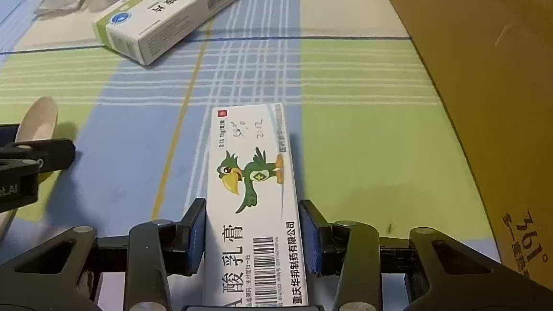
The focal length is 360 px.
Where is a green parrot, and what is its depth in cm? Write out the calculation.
Pixel: (257, 170)
Opposite edges: (224, 186), (282, 159)
Span in the image = √((282 - 224)² + (186 - 159)²) = 64 px
Actual span ≈ 2.5 cm
Distance = focal length × actual span / span in the image = 360 × 2.5 / 64 = 14.1 cm
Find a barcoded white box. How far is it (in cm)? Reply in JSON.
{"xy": [254, 249], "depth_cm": 11.9}
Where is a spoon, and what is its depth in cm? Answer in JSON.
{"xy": [38, 122], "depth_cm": 20.7}
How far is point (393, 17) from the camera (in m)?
0.287
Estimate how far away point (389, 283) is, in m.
0.130
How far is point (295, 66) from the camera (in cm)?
25.2
